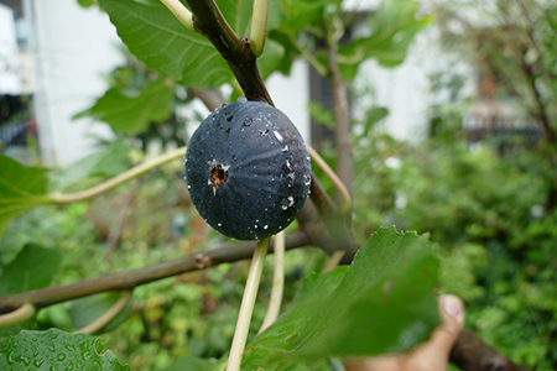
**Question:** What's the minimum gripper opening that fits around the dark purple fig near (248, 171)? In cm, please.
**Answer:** ~5.1 cm

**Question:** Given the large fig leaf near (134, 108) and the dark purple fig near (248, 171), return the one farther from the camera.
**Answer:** the large fig leaf

